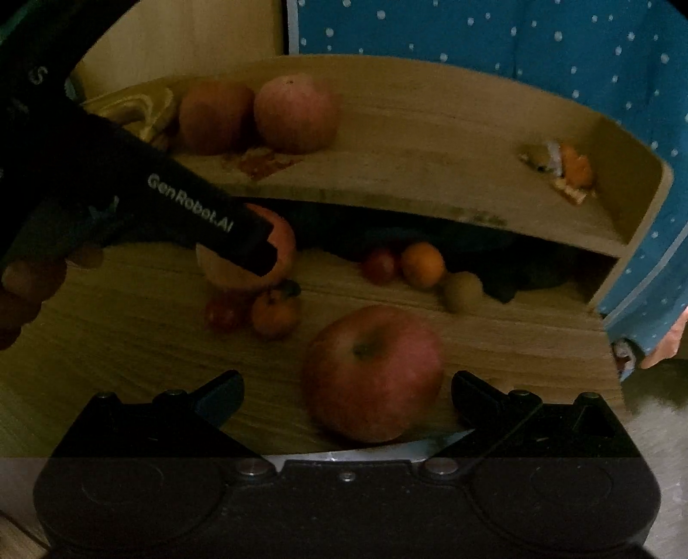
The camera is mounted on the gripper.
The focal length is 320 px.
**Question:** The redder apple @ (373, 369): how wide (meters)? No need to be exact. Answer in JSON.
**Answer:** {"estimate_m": 0.06}

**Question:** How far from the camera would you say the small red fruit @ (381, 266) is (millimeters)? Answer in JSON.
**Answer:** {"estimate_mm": 226}

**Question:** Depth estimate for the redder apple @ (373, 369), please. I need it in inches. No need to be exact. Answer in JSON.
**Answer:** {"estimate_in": 5}

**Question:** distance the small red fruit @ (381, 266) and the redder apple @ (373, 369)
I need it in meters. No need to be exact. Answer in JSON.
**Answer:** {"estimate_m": 0.11}

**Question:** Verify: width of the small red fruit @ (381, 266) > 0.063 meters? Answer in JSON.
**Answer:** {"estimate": false}

